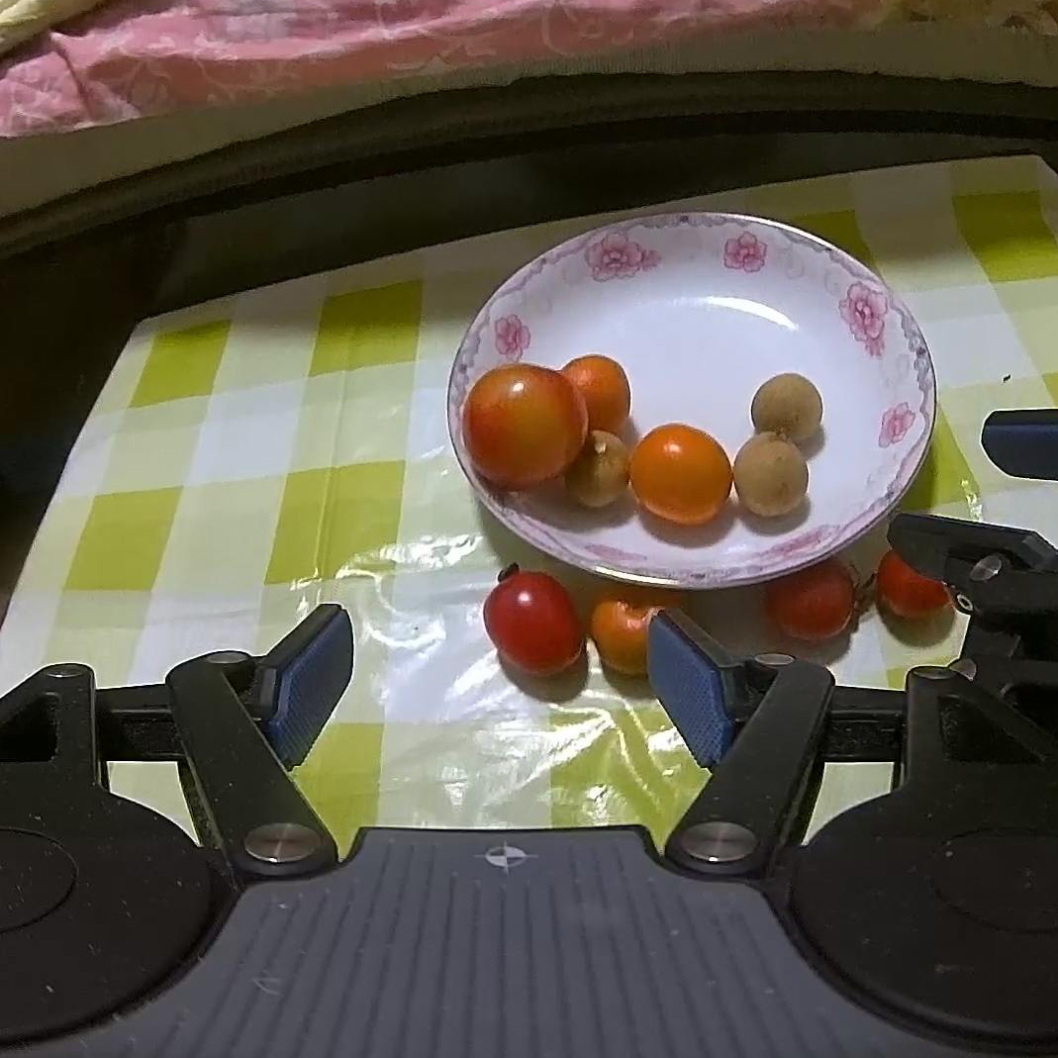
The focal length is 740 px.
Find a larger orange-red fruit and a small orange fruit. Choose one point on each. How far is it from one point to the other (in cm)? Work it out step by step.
Larger orange-red fruit: pixel (526, 421), depth ≈ 23.8 cm
Small orange fruit: pixel (680, 469), depth ≈ 24.3 cm
Offset across the image ≈ 5.4 cm
Depth offset = 24.3 - 23.8 = 0.5 cm
Distance = sqrt(offset across the image^2 + depth offset^2) = sqrt(5.4^2 + 0.5^2) = 5.4 cm
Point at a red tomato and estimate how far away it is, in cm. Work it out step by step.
Location: (531, 617)
Edge pixels: (489, 594), (582, 651)
Size in pixels = sqrt((582 - 489)^2 + (651 - 594)^2) = 109 px
Physical size ≈ 3.5 cm
Distance = focal length * physical size / size in pixels = 740 * 3.5 / 109 = 23.8 cm
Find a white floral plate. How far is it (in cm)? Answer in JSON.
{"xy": [707, 304], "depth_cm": 32.0}
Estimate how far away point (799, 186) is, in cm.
34.0
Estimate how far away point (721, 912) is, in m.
0.05
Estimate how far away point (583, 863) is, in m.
0.06
